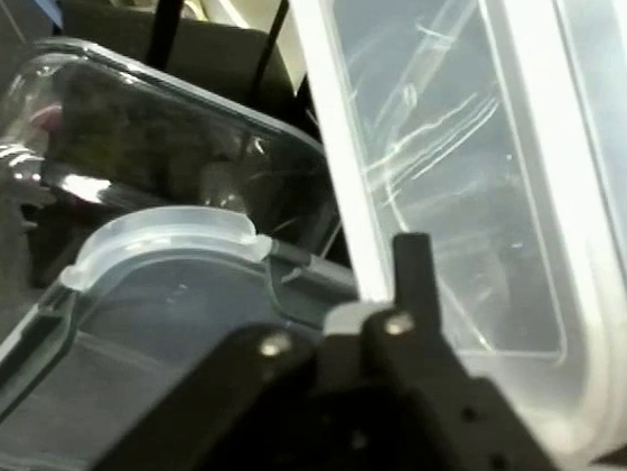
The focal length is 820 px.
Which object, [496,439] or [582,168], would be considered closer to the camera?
[496,439]

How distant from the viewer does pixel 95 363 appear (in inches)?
12.38

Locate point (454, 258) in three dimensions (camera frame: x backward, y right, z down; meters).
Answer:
(-0.205, 0.036, 0.006)

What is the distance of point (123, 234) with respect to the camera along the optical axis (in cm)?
27.5

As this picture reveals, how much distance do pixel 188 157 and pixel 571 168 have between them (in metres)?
0.203

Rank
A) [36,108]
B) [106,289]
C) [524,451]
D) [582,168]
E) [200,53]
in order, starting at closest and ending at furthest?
1. [524,451]
2. [582,168]
3. [106,289]
4. [36,108]
5. [200,53]

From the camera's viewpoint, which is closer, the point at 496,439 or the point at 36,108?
the point at 496,439

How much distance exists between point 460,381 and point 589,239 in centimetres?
6.2

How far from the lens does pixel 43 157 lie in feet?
0.999

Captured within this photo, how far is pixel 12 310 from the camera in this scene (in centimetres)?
39.0

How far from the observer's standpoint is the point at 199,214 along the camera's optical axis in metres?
0.276

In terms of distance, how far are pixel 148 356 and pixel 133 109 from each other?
0.095m

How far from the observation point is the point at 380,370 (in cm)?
11.6

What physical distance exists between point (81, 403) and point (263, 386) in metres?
0.243

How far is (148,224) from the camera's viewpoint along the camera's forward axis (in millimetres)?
275

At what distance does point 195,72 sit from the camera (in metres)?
0.339

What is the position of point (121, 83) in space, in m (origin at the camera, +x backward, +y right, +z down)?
(-0.316, -0.072, -0.058)

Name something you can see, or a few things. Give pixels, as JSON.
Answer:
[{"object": "clear container", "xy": [97, 129]}]
